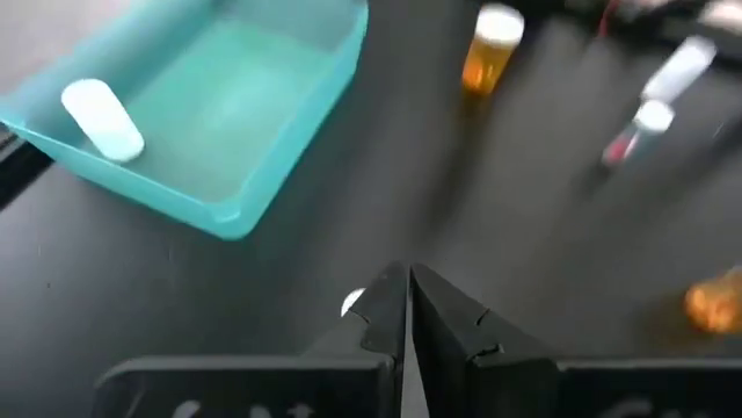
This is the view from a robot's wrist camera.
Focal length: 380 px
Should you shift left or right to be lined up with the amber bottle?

right

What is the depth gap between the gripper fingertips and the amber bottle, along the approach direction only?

296 mm

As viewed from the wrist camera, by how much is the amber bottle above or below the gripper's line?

up by 82 mm

